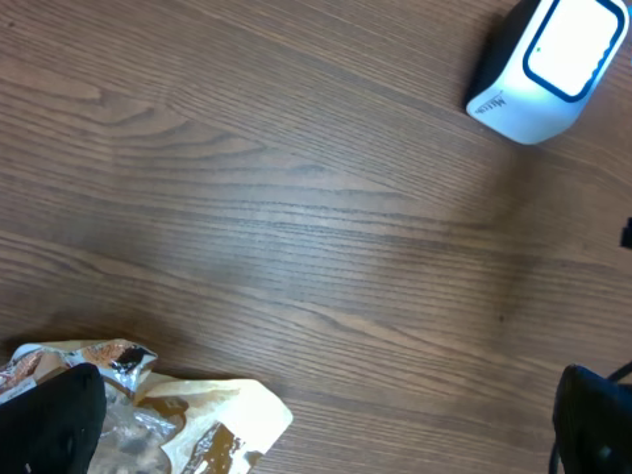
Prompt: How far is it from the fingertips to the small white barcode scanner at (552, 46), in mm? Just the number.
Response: 387

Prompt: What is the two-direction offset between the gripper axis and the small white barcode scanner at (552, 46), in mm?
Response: right 195, up 60

